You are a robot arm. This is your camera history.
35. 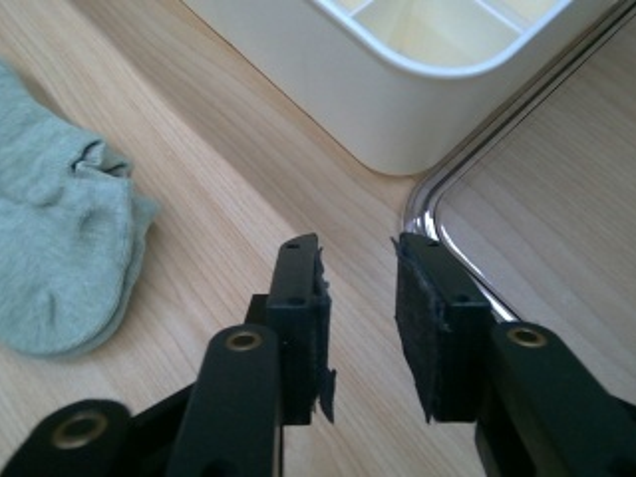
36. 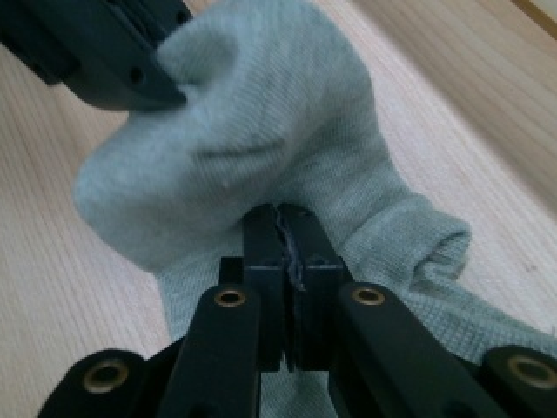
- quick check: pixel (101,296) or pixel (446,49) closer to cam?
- pixel (101,296)
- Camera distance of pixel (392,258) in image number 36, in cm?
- 9.5 cm
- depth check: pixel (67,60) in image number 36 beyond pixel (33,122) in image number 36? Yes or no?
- no
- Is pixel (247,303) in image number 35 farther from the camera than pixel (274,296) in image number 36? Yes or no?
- yes
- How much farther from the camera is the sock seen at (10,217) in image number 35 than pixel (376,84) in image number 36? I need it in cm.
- 4.8 cm
